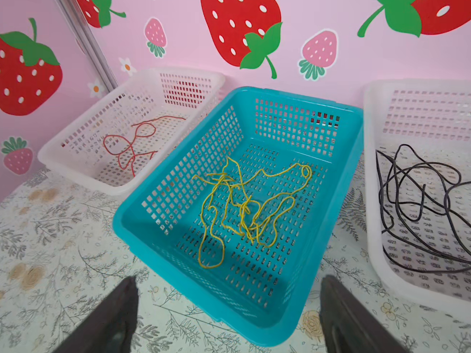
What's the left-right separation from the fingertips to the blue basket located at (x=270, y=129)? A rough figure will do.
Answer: About 0.09 m right, I think.
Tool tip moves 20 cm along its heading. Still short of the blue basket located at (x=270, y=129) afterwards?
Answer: Yep.
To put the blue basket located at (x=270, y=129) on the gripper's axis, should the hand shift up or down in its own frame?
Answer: Move the gripper down.
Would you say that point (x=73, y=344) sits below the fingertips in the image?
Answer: Yep.
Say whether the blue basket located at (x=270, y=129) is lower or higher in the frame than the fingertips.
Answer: The blue basket located at (x=270, y=129) is higher in the frame.
